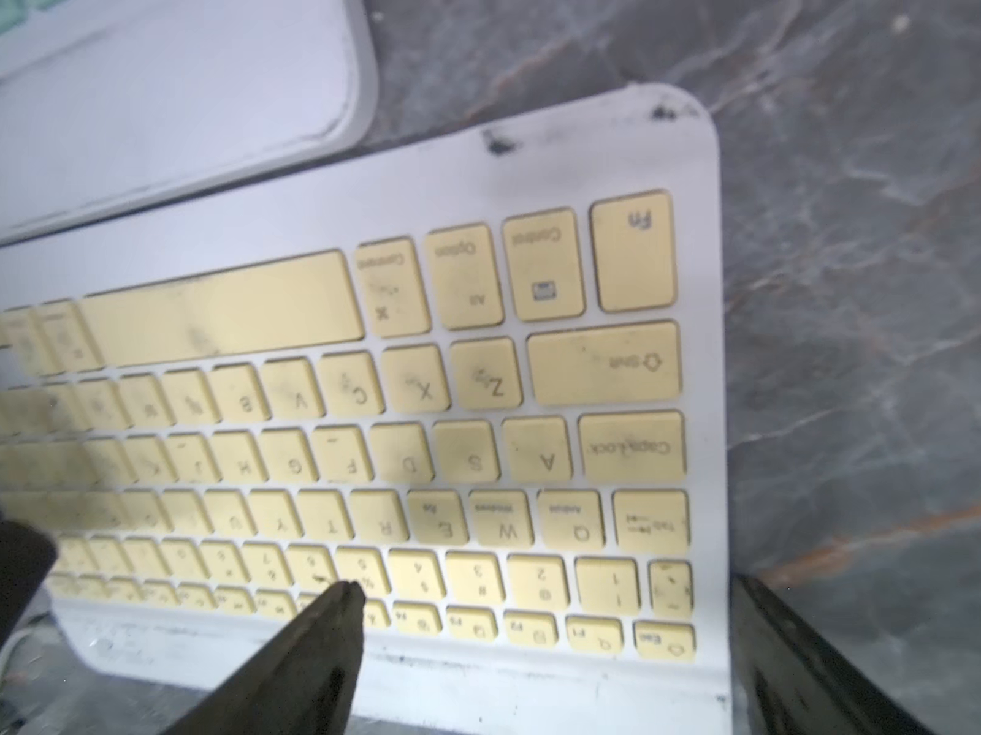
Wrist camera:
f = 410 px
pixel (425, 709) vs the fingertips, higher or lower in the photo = lower
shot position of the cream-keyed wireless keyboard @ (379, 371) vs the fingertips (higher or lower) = higher
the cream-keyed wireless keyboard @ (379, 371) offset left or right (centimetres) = 4 to the left
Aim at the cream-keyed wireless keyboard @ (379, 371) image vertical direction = up
